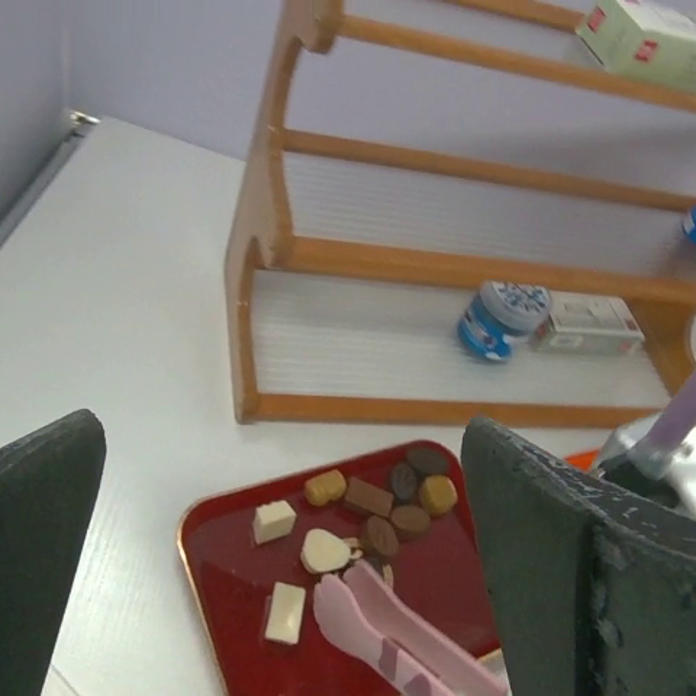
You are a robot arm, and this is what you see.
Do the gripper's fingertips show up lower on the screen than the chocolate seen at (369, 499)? No.
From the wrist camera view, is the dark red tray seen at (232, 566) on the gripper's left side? Yes
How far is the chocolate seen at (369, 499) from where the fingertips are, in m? About 0.348 metres from the chocolate seen at (369, 499).
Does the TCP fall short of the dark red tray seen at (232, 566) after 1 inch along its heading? Yes
